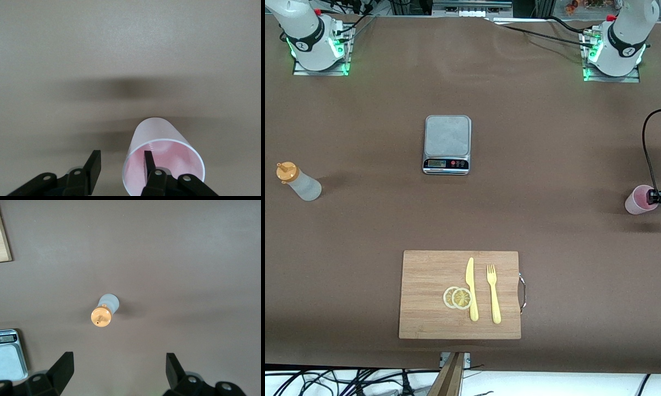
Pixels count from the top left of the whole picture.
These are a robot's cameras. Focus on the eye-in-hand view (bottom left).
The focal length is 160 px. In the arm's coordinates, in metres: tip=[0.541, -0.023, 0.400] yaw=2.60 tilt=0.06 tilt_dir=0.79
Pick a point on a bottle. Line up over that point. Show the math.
Bottle: at (105, 311)
Spot straight below the gripper: (128, 295)
Error right in the picture ≈ -0.056 m
Error up in the picture ≈ -0.014 m
Picture right, in the arm's axes = (cos(yaw), sin(yaw)) = (cos(2.60), sin(2.60)) = (-0.857, 0.516)
Picture up, in the arm's axes = (-sin(yaw), cos(yaw)) = (-0.516, -0.857)
Move = error right × picture right + error up × picture up = -0.056 × (-0.857, 0.516) + (-0.014) × (-0.516, -0.857) = (0.055, -0.017) m
Goal = tip + move = (0.541, -0.023) + (0.055, -0.017) = (0.596, -0.040) m
Distance to move = √(0.055² + (-0.017)²) = 0.058 m
Lined up before moving (within 0.02 m)? 0.058 ≥ 0.02, so no
